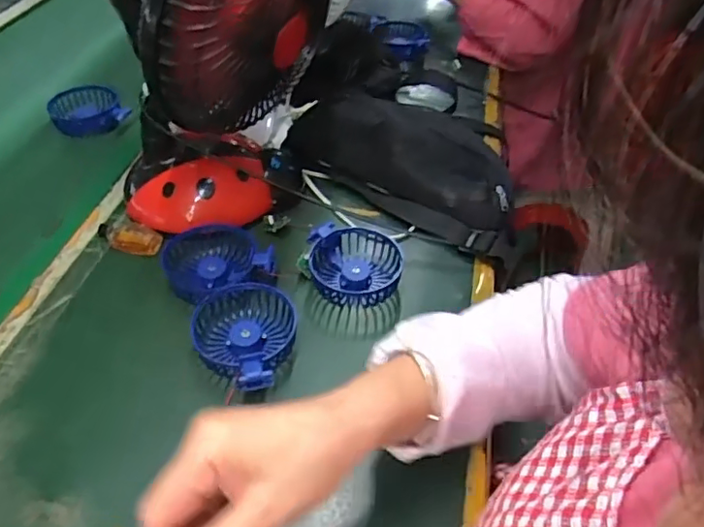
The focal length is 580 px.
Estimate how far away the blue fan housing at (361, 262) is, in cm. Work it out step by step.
Opposite edges: (307, 266), (403, 266)
Real size: about 9.4 cm
Apparent size = 403 - 307 = 96 px
Depth = focal length * real size / apparent size = 580 * 9.4 / 96 = 56.8 cm
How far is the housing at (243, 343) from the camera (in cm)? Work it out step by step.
Opposite edges: (243, 282), (243, 391)
Real size: about 9.4 cm
Apparent size = 391 - 282 = 109 px
Depth = focal length * real size / apparent size = 580 * 9.4 / 109 = 50.0 cm
